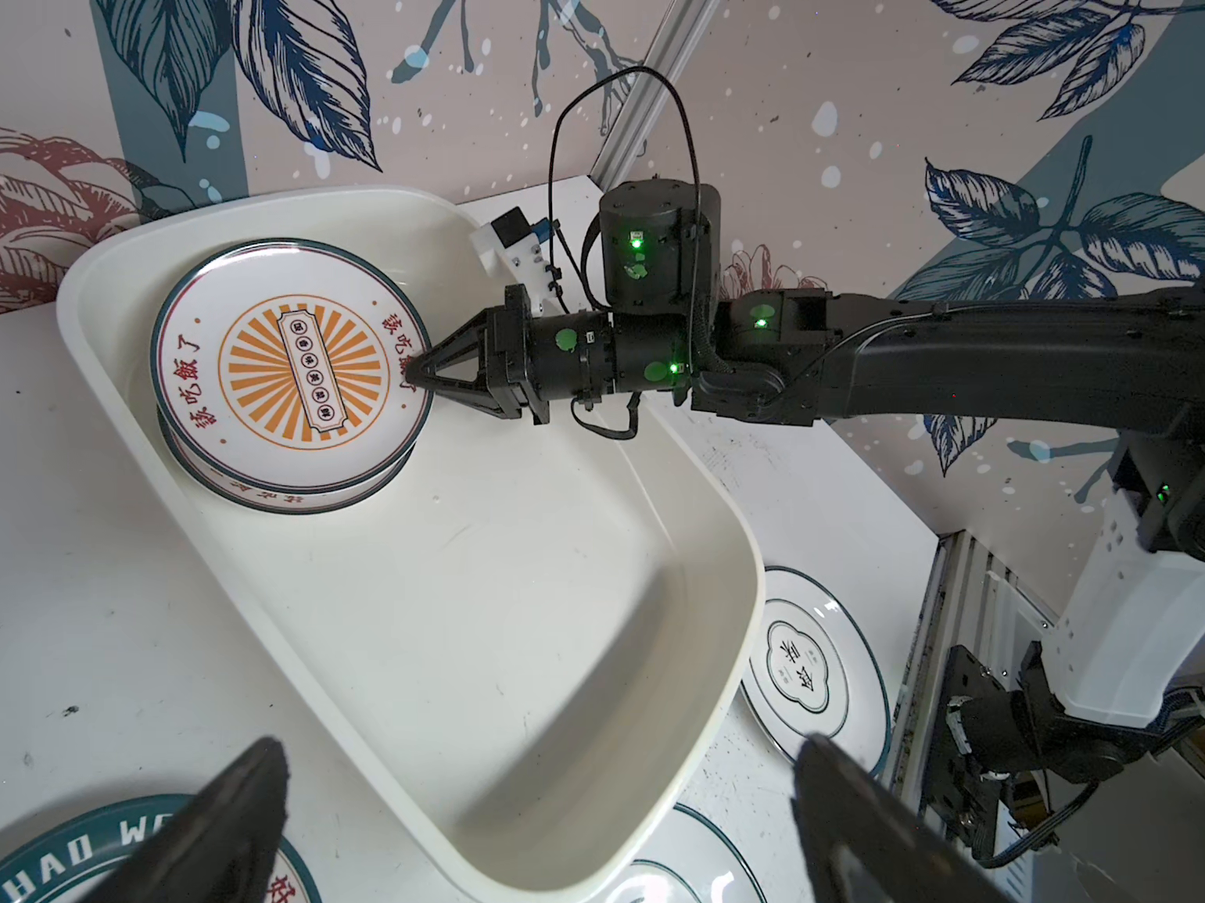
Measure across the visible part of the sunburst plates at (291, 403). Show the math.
Physical size: about 21.1 cm
Opposite edges: (284, 239), (296, 513)
Apparent size = sqrt((296 - 284)^2 + (513 - 239)^2) = 274 px
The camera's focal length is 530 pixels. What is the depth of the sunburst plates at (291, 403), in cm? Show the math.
Depth = focal length * physical size / apparent size = 530 * 21.1 / 274 = 40.8 cm
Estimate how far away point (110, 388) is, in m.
0.28
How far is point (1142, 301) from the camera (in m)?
0.27
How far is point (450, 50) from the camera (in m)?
0.51
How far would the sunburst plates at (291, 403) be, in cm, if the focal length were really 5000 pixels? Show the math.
Depth = focal length * physical size / apparent size = 5000 * 21.1 / 274 = 385.0 cm
